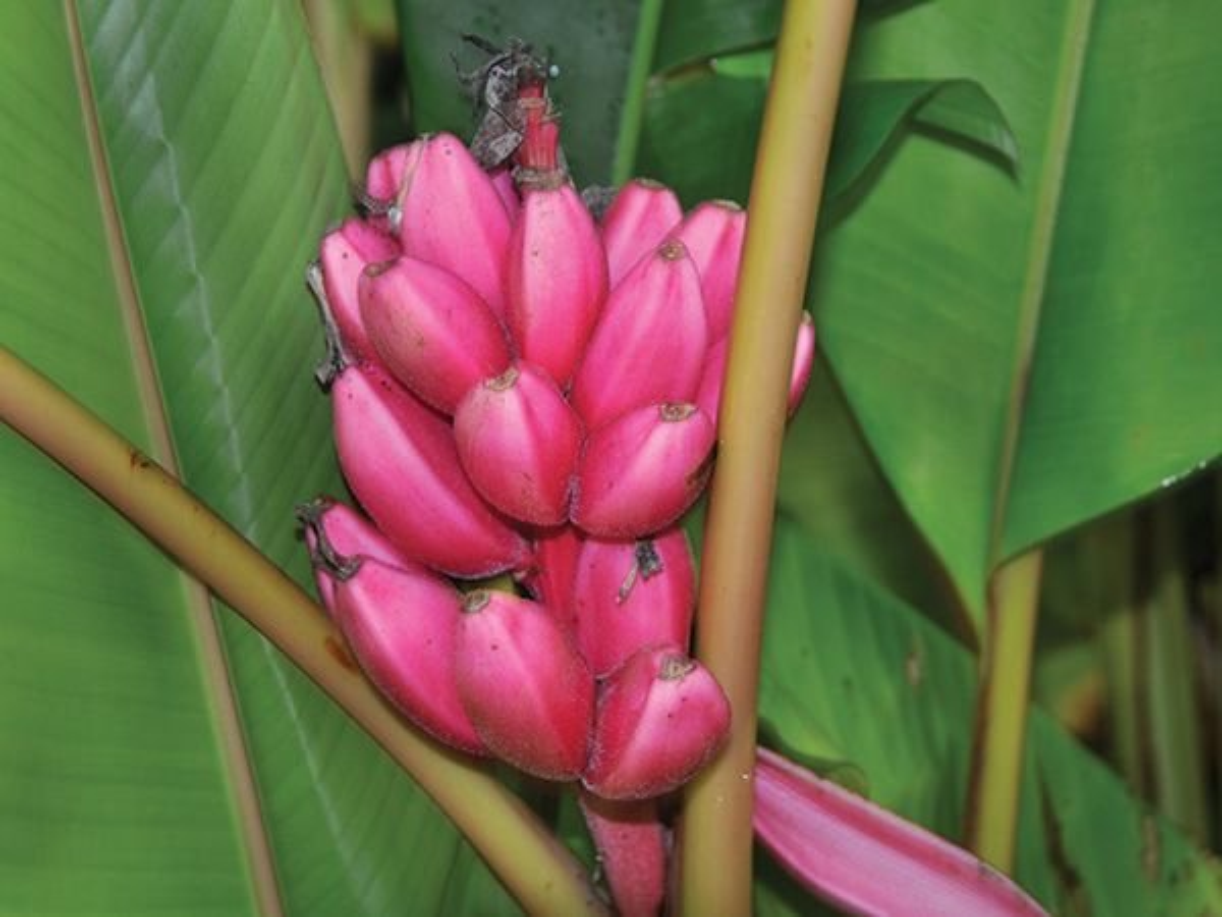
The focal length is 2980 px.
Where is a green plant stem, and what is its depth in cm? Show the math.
Position in the image: (1172, 683)
Edges: (1159, 504), (1196, 838)
Apparent size = √((1196 - 1159)² + (838 - 504)²) = 336 px
Physical size ≈ 14.9 cm
Depth = focal length · physical size / apparent size = 2980 · 14.9 / 336 = 132.1 cm
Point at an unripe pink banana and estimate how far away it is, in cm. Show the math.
Position in the image: (416, 477)
Edges: (337, 375), (491, 573)
Apparent size = √((491 - 337)² + (573 - 375)²) = 251 px
Physical size ≈ 7.1 cm
Depth = focal length · physical size / apparent size = 2980 · 7.1 / 251 = 84.3 cm
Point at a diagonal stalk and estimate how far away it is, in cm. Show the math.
Position in the image: (1005, 710)
Edges: (988, 860), (1025, 555)
Apparent size = √((1025 - 988)² + (860 - 555)²) = 307 px
Physical size ≈ 10.7 cm
Depth = focal length · physical size / apparent size = 2980 · 10.7 / 307 = 103.9 cm
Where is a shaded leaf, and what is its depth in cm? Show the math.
Position in the image: (856, 135)
Edges: (644, 135), (1003, 119)
Apparent size = √((1003 - 644)² + (135 - 119)²) = 359 px
Physical size ≈ 12.0 cm
Depth = focal length · physical size / apparent size = 2980 · 12.0 / 359 = 99.6 cm
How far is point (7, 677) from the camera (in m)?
0.844
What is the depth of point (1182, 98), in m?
1.020
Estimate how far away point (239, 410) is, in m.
0.911
